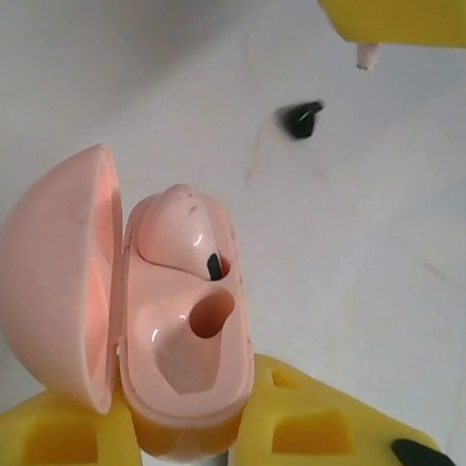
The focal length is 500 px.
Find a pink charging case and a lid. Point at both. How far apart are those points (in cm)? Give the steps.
Pink charging case: at (180, 377), depth ≈ 7.4 cm
Lid: at (52, 281), depth ≈ 6.5 cm
Offset in the image plane ≈ 2.3 cm
Depth offset = 7.4 - 6.5 = 0.9 cm
Distance = √(offset in the image plane² + depth offset²) = √(2.3² + 0.9²) = 2.5 cm
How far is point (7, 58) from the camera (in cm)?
18.7
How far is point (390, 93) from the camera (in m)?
0.301
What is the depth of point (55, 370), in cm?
6.3
